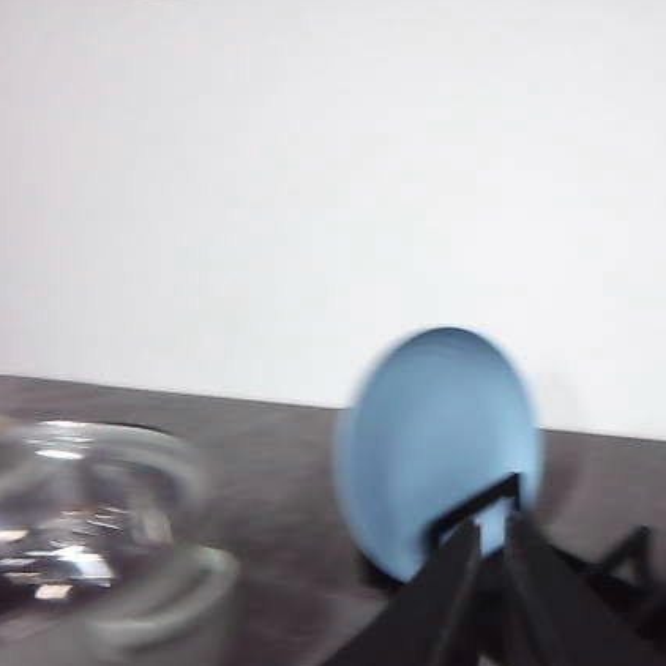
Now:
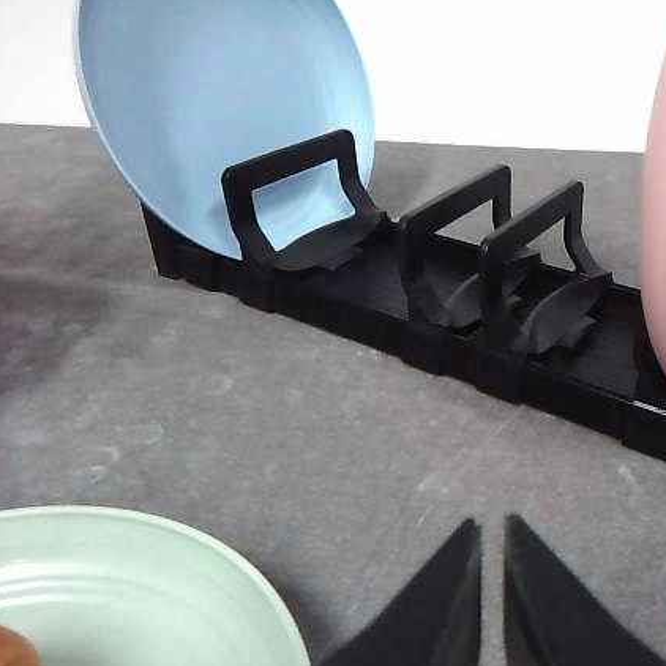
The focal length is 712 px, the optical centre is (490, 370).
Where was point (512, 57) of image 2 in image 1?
[652, 370]
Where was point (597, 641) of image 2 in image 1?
on the gripper
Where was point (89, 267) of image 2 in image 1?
[311, 570]
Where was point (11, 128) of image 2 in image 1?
[251, 405]
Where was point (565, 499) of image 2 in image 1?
out of view
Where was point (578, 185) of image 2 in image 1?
out of view
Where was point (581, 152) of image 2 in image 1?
out of view
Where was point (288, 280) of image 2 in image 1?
hidden
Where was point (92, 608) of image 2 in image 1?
out of view
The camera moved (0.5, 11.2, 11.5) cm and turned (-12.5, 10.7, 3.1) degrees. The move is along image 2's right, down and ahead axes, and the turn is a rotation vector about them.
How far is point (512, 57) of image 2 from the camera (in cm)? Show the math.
Match in image 1: (652, 370)
Lens distortion: small
Without the rotation = (652, 370) rotated by (12.5, -10.7, -3.1) degrees = (514, 208)
Shift in y = 208 − 57 = 151 px
Pixels from centre = 208 − 370 = -162 px
Depth = (focal length × move down − pixels from centre × move ahead) ÷ shift = (712 × 11.2 − (-162) × 11.5) ÷ 151 = (7974.4 − (-1863)) ÷ 151 = 9837.4 ÷ 151 = 65.1 cm
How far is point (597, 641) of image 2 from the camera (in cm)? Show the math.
Match in image 1: it moves with the camera, so can't triangulate
Depth by eye ≈ 8.3 cm
